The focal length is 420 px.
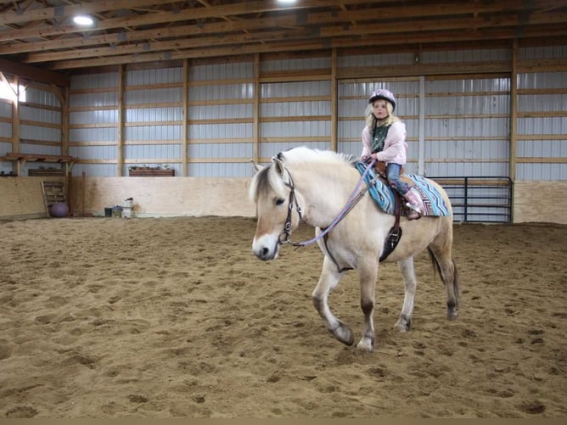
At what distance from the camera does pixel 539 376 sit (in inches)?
104

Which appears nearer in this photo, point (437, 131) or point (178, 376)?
point (178, 376)

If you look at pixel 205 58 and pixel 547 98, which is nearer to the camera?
pixel 547 98

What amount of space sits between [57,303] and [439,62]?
12.3 metres

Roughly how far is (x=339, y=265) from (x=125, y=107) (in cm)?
1440

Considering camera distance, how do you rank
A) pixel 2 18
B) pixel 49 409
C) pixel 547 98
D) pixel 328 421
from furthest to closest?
pixel 547 98 > pixel 2 18 > pixel 49 409 > pixel 328 421

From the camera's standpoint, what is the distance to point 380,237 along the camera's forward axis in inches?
120

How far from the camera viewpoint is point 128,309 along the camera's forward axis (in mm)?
3945

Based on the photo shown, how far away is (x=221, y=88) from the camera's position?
14.5 meters

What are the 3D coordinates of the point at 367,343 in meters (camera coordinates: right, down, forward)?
(0.59, 0.93, 3.03)

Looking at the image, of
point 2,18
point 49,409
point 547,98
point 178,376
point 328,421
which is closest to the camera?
point 328,421

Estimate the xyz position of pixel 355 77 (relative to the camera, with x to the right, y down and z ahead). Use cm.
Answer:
(225, -425, 1324)

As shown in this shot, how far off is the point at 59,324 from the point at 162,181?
1151 centimetres

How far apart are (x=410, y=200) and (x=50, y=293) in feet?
12.2

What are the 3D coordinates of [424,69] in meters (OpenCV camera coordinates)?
(4.23, -4.30, 12.66)

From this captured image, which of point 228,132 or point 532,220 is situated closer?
point 532,220

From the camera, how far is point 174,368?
2696mm

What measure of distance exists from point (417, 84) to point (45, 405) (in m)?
13.0

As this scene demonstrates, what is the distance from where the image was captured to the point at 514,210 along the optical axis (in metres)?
12.0

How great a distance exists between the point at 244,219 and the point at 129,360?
10.1 meters

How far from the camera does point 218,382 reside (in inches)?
99.0

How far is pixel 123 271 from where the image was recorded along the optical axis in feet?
18.1

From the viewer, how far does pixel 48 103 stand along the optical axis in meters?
15.6
